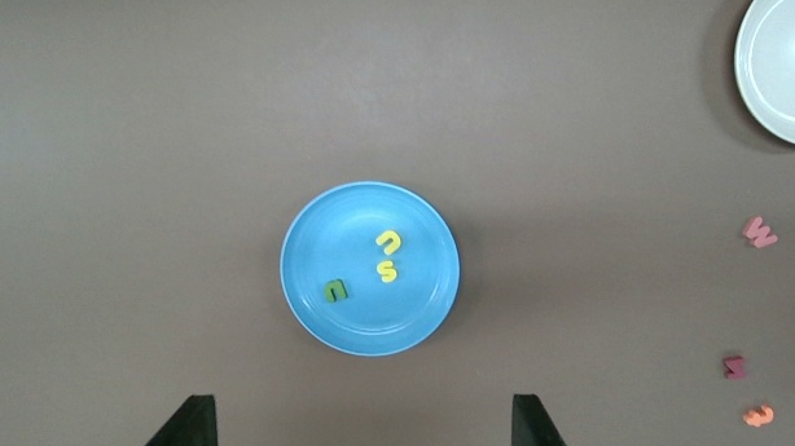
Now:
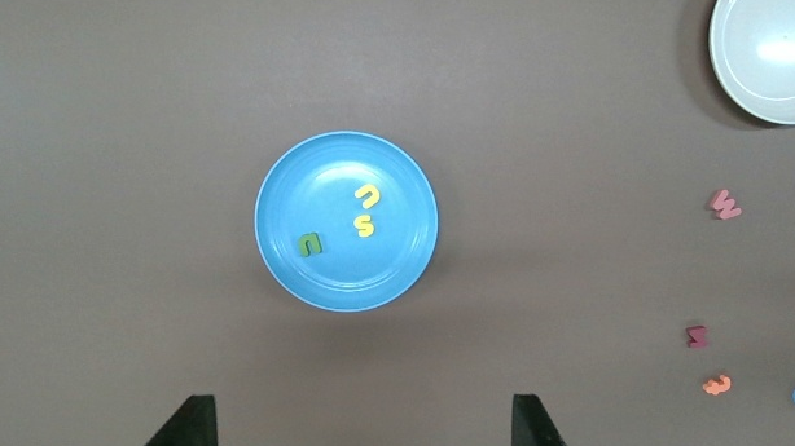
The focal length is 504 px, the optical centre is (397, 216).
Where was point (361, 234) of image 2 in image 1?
[385, 280]
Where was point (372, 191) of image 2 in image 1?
[393, 238]
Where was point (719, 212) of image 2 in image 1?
[753, 240]
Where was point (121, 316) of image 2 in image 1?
[161, 364]
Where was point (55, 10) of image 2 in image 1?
[82, 81]
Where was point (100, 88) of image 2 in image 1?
[128, 151]
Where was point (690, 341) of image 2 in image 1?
[728, 372]
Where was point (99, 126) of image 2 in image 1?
[129, 187]
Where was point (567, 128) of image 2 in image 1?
[588, 163]
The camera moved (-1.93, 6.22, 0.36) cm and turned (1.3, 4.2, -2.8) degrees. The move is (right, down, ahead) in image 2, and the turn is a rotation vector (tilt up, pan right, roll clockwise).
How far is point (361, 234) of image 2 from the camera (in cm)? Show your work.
Same point in image 1: (385, 280)
Lens distortion: small
With the camera's turn undone = (385, 280) rotated by (-1.3, -4.2, 2.8) degrees = (344, 290)
Parallax in y = 290 - 234 = 56 px
Pixels from centre = 290 - 216 = 74 px
Depth = (focal length * move down - pixels from centre * move ahead) / parallax = (504 * 6.22 - 74 * 0.36) / 56 = (3134.88 - 26.64) / 56 = 3108.24 / 56 = 55.5 cm
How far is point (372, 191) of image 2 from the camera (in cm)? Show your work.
Same point in image 1: (393, 238)
Lens distortion: small
With the camera's turn undone = (393, 238) rotated by (-1.3, -4.2, 2.8) degrees = (355, 248)
Parallax in y = 248 - 191 = 57 px
Pixels from centre = 248 - 216 = 32 px
Depth = (focal length * move down - pixels from centre * move ahead) / parallax = (504 * 6.22 - 32 * 0.36) / 57 = (3134.88 - 11.52) / 57 = 3123.36 / 57 = 54.8 cm
